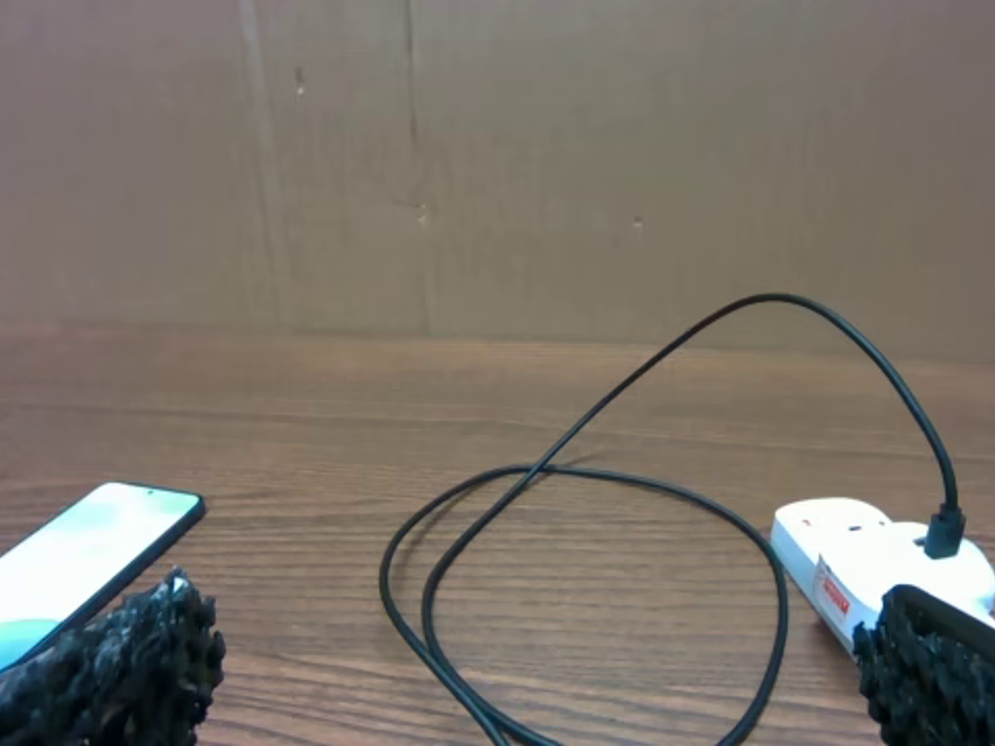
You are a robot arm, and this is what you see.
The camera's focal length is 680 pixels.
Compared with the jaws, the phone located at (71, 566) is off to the left.
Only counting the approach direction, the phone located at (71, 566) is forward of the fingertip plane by 20.3 cm.
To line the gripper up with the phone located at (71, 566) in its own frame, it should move 25.4 cm left and 16.9 cm down.
